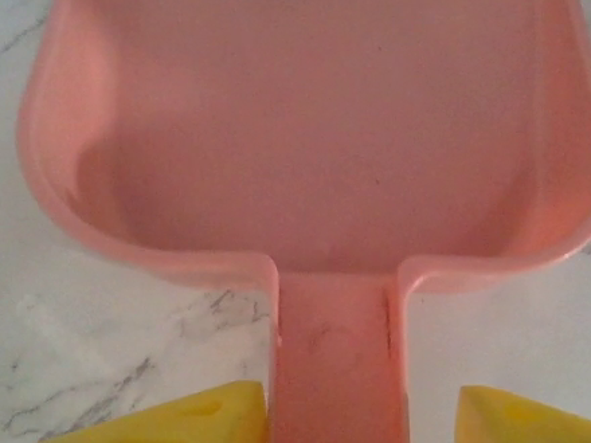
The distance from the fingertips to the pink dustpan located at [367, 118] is 8.9 cm.
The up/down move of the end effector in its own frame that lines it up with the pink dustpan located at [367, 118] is 3.0 cm up.
